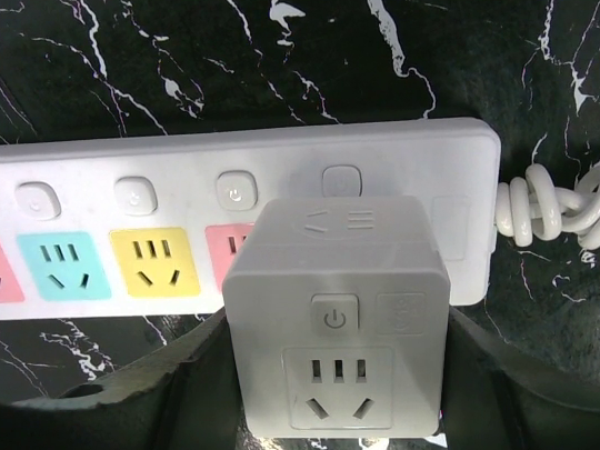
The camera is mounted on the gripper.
Query: If the robot must leave behind whichever item appears nearer the bottom of the photo, which of the white power strip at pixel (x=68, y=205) or the plug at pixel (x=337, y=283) does it take?
1. the white power strip
2. the plug
Result: 1
Query: Is it true that the plug is closer to the camera than the white power strip?
1. no
2. yes
Result: 2
Query: If someone pokes the left side of the plug from the camera's perspective, does it slide closer or farther with respect to the white power strip?
1. closer
2. farther
Result: 2
Query: Reading the objects left to right like words in a sentence, does the white power strip come after or before the plug?
1. before
2. after
Result: 1
